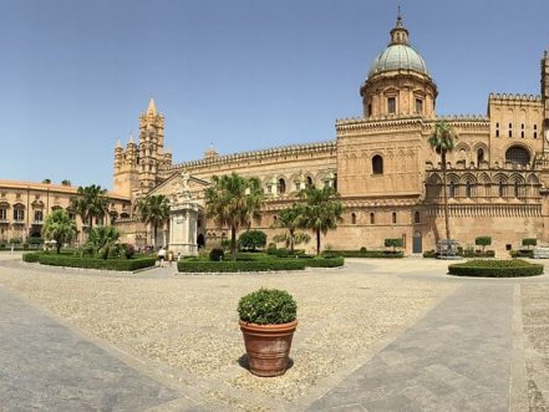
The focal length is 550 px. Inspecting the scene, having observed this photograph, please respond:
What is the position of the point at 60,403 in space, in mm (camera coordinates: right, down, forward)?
(-2388, 2252, 6616)

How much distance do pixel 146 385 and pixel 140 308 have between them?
7989 mm

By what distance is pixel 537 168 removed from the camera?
63311mm

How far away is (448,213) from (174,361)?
54.7 m

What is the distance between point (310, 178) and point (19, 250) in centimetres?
3997

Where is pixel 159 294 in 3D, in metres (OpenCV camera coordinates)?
(-3.69, 2.93, 18.87)

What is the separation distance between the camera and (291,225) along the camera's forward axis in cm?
5184

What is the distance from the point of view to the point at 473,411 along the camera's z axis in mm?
5916

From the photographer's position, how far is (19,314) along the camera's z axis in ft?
44.5

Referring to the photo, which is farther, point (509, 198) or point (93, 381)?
point (509, 198)

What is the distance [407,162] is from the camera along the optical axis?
64.0 metres

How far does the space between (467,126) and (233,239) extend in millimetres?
43262

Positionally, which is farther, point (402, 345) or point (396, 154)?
point (396, 154)

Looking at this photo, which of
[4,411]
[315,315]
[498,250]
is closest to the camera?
[4,411]

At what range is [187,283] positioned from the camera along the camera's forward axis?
2348 cm

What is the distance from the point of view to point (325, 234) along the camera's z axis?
202 feet

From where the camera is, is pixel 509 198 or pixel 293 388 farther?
pixel 509 198

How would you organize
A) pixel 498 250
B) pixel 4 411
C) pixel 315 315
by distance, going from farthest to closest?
pixel 498 250
pixel 315 315
pixel 4 411

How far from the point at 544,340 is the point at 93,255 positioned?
3513 cm

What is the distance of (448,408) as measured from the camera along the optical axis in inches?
237

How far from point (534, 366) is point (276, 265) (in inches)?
903

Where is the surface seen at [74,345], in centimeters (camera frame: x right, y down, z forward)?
(-332, 236, 979)

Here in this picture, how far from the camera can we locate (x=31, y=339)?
10.3m
